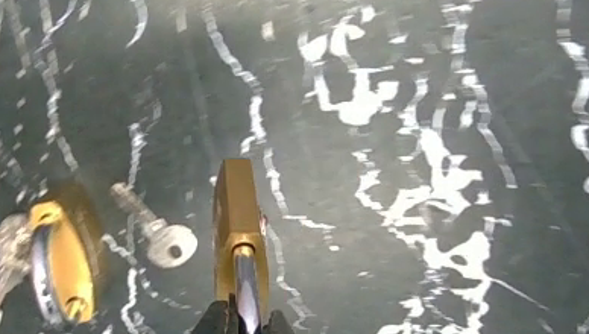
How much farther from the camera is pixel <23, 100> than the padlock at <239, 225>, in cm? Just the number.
11.4
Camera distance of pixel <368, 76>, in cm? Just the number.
27.2
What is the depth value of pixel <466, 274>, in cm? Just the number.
29.3
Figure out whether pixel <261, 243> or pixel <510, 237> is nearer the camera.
pixel <261, 243>
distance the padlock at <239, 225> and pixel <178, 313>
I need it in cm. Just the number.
15.2
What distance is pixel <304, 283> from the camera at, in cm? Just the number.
28.6
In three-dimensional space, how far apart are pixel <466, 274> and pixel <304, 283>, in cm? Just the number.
7.3
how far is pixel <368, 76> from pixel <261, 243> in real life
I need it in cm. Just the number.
14.3
